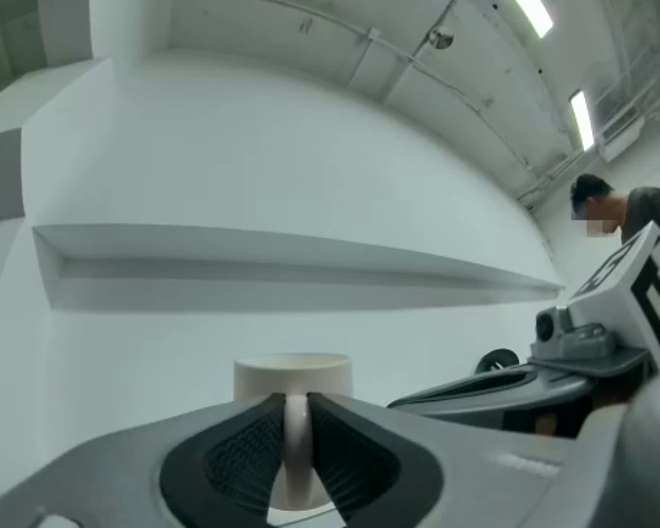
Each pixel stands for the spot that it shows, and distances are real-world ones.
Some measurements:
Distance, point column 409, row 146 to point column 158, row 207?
57.5 inches
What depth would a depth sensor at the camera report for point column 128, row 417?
11.1 inches
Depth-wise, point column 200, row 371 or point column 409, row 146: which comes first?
point column 200, row 371
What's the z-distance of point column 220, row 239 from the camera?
19.0 inches
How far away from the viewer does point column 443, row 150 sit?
71.3 inches
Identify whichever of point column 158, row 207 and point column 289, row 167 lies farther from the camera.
point column 289, row 167
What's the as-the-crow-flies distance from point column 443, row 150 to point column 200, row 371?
91.6 inches
